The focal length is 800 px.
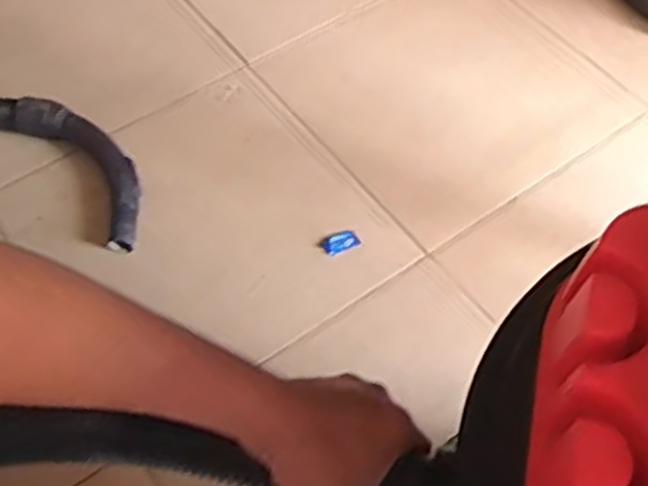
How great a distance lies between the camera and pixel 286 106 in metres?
1.086

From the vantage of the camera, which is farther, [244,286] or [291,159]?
[291,159]

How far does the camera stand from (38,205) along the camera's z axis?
3.292 feet

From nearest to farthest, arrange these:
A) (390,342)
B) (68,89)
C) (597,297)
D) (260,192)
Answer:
1. (597,297)
2. (390,342)
3. (260,192)
4. (68,89)

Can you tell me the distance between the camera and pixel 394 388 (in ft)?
2.740

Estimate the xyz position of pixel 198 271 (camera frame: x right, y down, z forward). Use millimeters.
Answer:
(-149, 34, 949)

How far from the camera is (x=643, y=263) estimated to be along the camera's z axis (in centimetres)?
32.1

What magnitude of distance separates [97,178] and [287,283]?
286 mm

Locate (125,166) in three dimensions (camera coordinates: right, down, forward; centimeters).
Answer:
(-24.5, -9.4, 99.0)

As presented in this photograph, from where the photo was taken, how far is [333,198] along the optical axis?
3.291ft

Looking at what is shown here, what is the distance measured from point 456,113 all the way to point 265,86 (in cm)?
26.4

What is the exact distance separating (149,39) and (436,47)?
1.410 ft

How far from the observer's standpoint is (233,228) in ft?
3.192

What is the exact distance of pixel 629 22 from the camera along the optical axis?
1.229 meters

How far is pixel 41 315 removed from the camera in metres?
0.332

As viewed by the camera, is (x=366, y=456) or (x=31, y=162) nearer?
(x=366, y=456)

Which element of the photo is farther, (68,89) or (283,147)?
(68,89)

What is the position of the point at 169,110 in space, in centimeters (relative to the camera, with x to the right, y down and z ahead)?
(-20.9, -18.0, 108.6)

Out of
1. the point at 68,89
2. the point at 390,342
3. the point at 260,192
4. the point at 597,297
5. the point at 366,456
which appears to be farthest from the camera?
the point at 68,89

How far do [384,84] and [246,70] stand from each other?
0.194 metres

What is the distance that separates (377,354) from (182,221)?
0.298m

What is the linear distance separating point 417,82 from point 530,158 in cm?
20.2

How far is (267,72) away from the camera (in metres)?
1.105
